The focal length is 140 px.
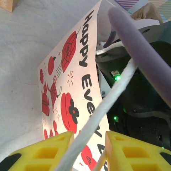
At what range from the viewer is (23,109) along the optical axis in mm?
327

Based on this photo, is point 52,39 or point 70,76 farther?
point 52,39

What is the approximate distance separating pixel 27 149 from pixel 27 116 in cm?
28.6

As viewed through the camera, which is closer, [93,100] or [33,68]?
[93,100]

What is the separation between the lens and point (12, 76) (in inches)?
12.96

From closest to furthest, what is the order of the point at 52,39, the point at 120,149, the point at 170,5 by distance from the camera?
the point at 120,149
the point at 52,39
the point at 170,5

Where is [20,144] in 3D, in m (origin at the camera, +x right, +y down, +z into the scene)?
(-0.144, 0.130, 0.309)

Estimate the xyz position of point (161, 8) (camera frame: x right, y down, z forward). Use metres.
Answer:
(0.340, -0.346, 0.614)

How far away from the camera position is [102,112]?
0.218ft

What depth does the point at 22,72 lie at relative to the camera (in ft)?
1.125

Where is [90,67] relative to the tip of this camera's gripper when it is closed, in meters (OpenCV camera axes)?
(0.002, -0.052, 0.041)

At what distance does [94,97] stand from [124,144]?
6.5cm

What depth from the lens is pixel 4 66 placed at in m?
0.325

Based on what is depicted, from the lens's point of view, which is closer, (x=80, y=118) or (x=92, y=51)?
(x=92, y=51)

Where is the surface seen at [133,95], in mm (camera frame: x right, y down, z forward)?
(41, 9, 118)

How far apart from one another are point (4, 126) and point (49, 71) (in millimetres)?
164

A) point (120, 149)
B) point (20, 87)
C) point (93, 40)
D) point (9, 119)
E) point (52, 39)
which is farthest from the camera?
point (52, 39)

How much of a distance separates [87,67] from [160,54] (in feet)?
0.225

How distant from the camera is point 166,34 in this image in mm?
87

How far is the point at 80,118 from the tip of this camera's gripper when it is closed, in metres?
0.069

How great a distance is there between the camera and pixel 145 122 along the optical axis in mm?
139

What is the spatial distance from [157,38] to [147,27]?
0.033 m

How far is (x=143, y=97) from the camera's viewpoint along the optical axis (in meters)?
0.114

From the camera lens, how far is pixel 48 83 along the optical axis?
10.40 inches

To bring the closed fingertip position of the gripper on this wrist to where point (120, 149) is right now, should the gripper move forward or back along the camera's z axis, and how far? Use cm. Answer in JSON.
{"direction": "back", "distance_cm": 2.7}

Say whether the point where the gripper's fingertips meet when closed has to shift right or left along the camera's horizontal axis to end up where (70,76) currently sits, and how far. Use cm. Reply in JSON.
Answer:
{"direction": "left", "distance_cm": 2.1}

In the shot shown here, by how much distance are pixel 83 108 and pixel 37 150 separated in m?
0.087
